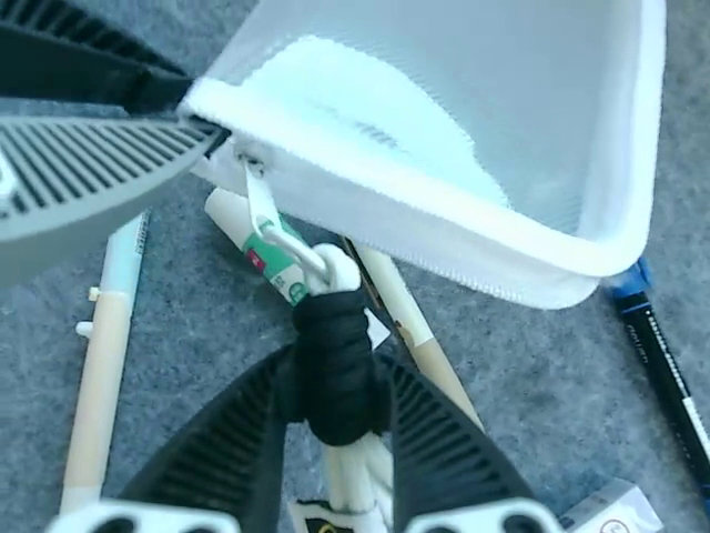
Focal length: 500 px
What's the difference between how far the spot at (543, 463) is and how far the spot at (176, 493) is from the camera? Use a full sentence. Along the optical axis, the spot at (543, 463) is offset behind the spot at (176, 493) by 10.4 cm.
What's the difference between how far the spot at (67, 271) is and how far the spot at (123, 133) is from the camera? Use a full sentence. Along the optical axis, the spot at (67, 271) is offset behind the spot at (123, 133) by 8.4 cm.
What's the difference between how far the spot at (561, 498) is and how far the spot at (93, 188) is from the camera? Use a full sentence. Along the optical axis, the spot at (561, 498) is offset behind the spot at (93, 188) by 9.0 cm.
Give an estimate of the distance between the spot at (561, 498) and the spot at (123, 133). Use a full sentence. The real-world distance between the spot at (561, 498) and the spot at (123, 133) is approximately 18.0 cm.
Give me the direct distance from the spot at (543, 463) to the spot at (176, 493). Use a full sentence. Measured in 3D, the distance from the spot at (543, 463) to the spot at (176, 493) is 14.4 cm.
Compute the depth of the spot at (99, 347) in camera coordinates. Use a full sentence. The camera sees the spot at (99, 347) at a depth of 17.3 cm.
